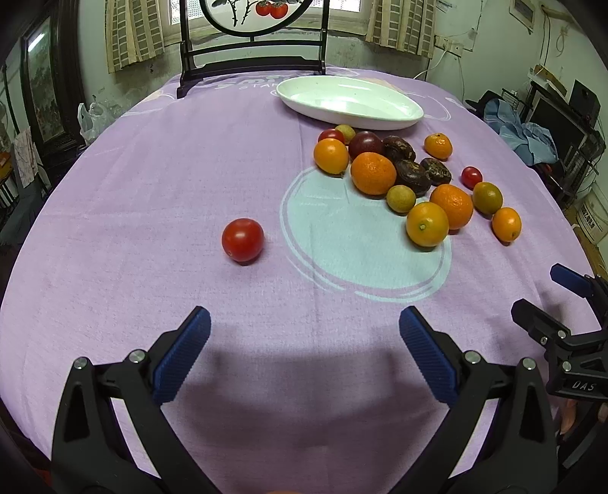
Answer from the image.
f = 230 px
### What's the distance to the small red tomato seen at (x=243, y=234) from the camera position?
15.0 cm.

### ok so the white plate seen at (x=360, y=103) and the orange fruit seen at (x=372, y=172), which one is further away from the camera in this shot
The white plate.

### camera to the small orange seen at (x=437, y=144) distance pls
26.5 cm.

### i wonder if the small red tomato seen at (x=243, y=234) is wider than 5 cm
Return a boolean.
False

